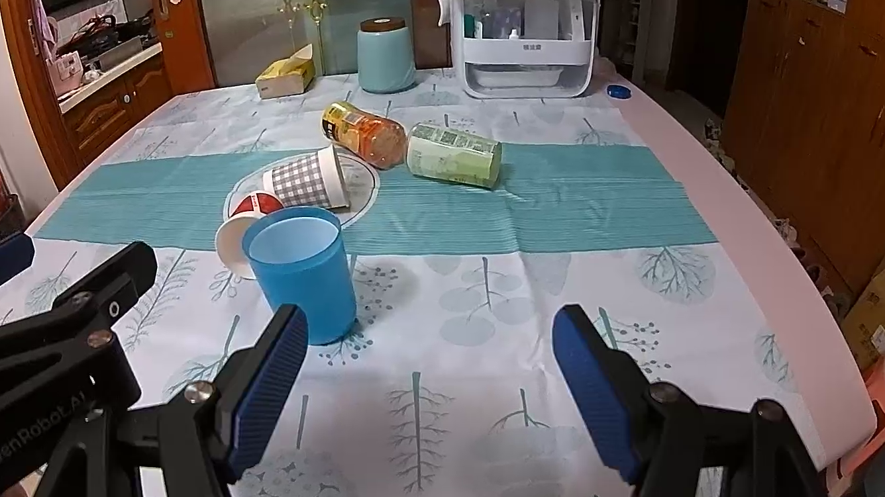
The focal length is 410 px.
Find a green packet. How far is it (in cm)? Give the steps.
Pixel: (437, 153)
Edge pixels: (407, 145), (500, 167)
Span in the image = sqrt((500 - 407)**2 + (167 - 145)**2) = 96 px
Real span ~ 11.0 cm
Distance = focal length * real span / span in the image = 410 * 11.0 / 96 = 47.0 cm
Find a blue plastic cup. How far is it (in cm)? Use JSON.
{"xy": [294, 249], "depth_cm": 27.8}
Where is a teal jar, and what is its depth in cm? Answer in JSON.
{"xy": [386, 43], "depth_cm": 70.7}
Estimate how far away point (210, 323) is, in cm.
32.4
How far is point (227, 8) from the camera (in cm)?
82.0
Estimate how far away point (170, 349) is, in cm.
29.6
